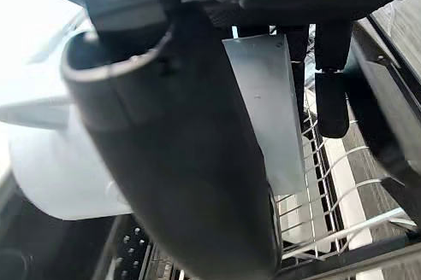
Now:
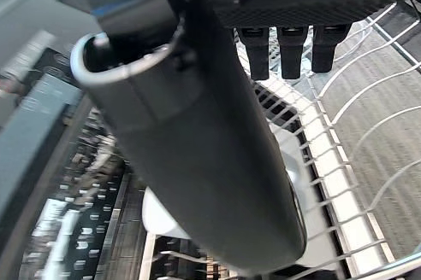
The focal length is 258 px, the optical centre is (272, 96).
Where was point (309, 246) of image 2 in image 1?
[296, 225]
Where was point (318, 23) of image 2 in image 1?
on the gripper
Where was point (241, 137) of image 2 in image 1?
on the gripper
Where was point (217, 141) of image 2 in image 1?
on the gripper
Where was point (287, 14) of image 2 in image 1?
on the gripper
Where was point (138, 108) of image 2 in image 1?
on the gripper
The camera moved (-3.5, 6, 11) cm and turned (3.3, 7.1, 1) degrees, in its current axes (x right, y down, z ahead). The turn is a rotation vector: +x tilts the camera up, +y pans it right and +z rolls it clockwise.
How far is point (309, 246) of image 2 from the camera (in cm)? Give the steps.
Match in image 1: (296, 225)
Lens distortion: small
Corrected for the turn = (296, 225) rotated by (-3.3, -7.1, -1) degrees = (267, 243)
Parallax in x = 267 - 309 = -42 px
Pixels from centre = 267 - 272 = -5 px
Depth = (focal length * move right - pixels from centre * move ahead) / parallax = (258 * (-3.5) - (-5) * 11) / (-42) = (-903 - (-55)) / (-42) = -848 / (-42) = 20.2 cm
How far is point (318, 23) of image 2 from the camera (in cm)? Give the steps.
Match in image 1: it moves with the camera, so can't triangulate
Depth: about 7.4 cm
